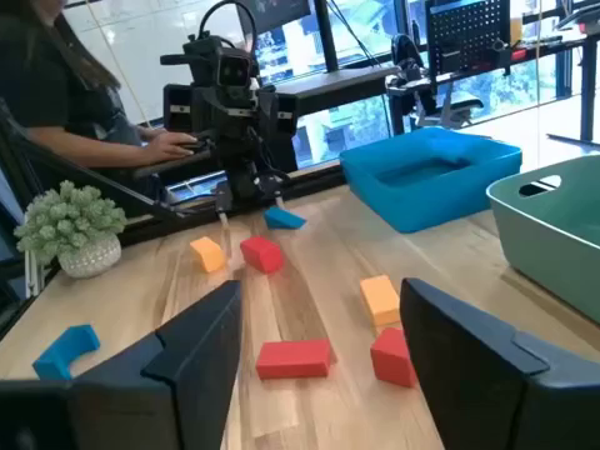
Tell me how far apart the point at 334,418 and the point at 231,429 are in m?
0.079

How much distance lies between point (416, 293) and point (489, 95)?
12.490ft

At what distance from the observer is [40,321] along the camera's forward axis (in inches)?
21.09

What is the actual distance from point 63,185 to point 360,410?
1.829ft

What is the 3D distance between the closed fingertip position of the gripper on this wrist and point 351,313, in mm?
306

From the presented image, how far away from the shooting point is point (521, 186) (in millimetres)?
423

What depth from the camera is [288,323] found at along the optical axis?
16.30 inches

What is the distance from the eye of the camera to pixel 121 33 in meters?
2.786

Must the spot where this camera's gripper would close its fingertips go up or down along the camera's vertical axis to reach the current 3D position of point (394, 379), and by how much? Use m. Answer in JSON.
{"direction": "down", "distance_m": 0.099}

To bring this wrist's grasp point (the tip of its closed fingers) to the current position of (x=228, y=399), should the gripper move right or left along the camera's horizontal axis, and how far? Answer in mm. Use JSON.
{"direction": "left", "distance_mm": 23}

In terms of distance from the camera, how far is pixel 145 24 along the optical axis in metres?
2.778

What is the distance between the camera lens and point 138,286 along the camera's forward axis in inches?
22.20

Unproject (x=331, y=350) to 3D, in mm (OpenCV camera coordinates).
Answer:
(28, 112, 361)

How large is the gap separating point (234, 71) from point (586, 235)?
18.76 inches

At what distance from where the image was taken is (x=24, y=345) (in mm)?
486

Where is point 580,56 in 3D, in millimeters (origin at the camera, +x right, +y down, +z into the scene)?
(2234, -1340, 3269)

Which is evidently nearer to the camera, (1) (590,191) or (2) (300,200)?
(1) (590,191)

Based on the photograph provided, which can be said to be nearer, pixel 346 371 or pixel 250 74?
pixel 346 371

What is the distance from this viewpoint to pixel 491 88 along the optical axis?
3.383 m

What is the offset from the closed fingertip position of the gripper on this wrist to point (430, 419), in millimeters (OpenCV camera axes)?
(82, 114, 169)

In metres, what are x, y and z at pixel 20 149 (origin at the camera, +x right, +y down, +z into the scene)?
(-0.464, -0.125, 0.653)

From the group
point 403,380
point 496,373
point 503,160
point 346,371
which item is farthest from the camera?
point 503,160

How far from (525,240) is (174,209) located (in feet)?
1.893

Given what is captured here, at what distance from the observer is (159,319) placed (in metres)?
0.473

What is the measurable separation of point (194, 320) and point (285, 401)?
0.268 metres

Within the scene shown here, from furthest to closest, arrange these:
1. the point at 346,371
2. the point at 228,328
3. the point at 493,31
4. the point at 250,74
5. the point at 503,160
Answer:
the point at 493,31 → the point at 250,74 → the point at 503,160 → the point at 346,371 → the point at 228,328

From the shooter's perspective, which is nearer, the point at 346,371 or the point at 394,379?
the point at 394,379
